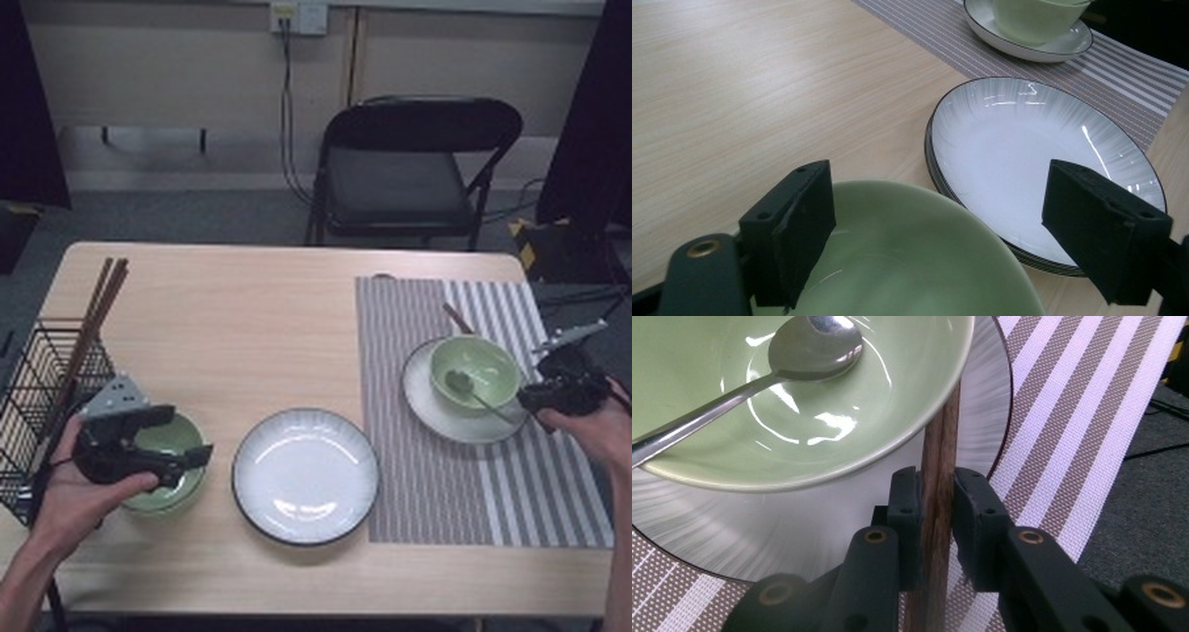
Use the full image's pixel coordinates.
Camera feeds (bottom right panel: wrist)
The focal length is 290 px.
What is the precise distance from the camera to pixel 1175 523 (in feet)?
2.756

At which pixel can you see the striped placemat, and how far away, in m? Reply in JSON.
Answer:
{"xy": [1058, 447], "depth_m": 0.160}

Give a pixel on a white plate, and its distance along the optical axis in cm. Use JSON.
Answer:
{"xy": [795, 529], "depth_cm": 12.5}

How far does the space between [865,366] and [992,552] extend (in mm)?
105

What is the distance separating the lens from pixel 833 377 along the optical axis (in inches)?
5.04

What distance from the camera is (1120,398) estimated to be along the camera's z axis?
0.171 m

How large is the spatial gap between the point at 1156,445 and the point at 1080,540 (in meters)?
1.022

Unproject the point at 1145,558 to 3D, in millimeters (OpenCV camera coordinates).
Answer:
(676, 244, 812)

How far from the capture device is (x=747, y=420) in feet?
0.416

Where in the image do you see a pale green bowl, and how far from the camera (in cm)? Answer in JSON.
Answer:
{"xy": [795, 415], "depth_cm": 13.3}

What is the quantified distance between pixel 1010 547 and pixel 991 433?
0.072 meters

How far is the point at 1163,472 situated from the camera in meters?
0.872

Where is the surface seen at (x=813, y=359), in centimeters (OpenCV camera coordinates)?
(-4.3, -5.0, 12.5)

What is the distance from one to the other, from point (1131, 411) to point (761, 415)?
0.205 metres

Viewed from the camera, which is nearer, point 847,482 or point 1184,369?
point 847,482

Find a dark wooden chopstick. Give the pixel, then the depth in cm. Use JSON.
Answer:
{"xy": [941, 447], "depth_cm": 9.6}

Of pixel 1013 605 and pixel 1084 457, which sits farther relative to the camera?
pixel 1084 457

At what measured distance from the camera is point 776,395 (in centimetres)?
13.3

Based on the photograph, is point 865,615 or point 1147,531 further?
point 1147,531

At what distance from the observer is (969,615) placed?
5.36 inches

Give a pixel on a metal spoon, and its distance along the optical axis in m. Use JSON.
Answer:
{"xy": [810, 342], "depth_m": 0.127}

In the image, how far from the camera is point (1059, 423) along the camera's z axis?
163 millimetres
